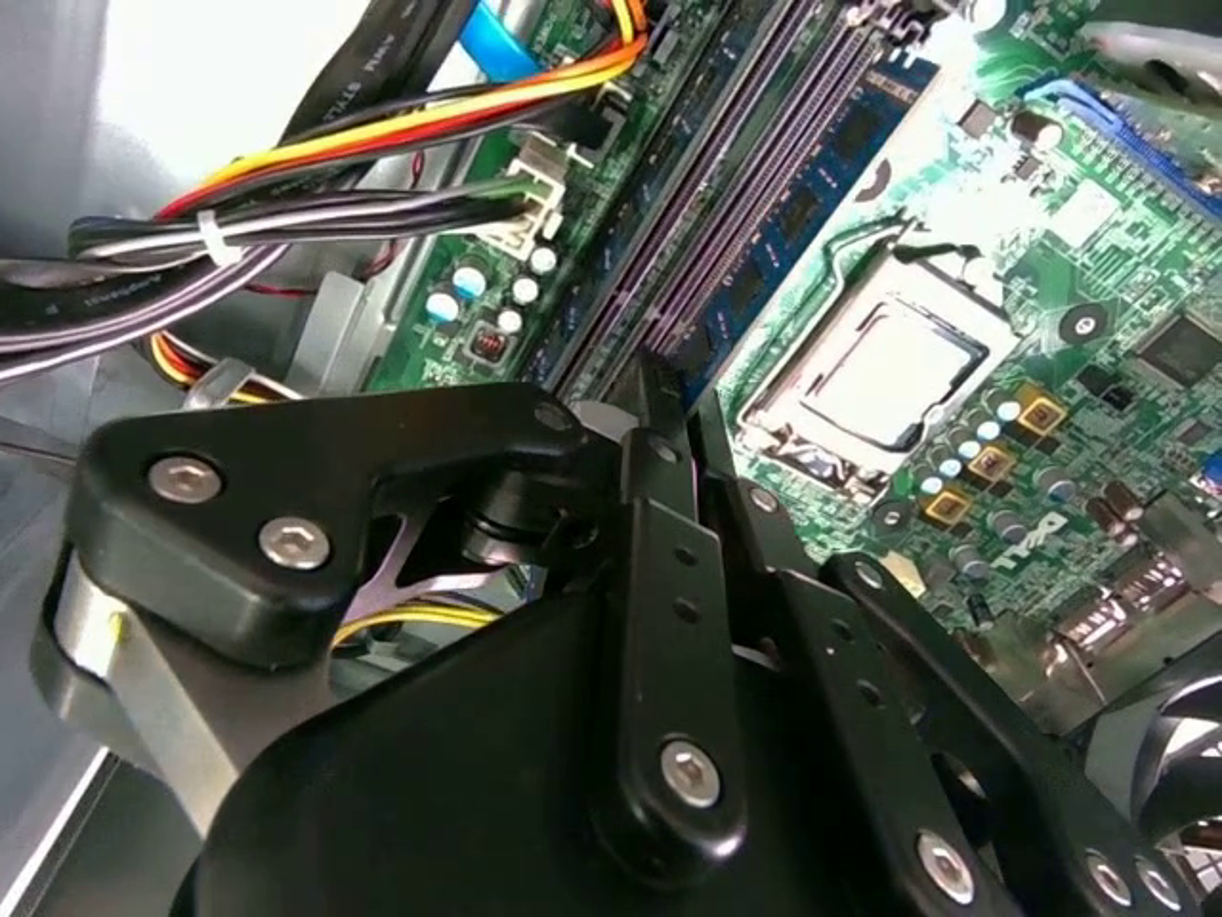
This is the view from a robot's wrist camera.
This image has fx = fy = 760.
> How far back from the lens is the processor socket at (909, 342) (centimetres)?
19.3
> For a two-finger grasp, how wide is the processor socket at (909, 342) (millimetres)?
65
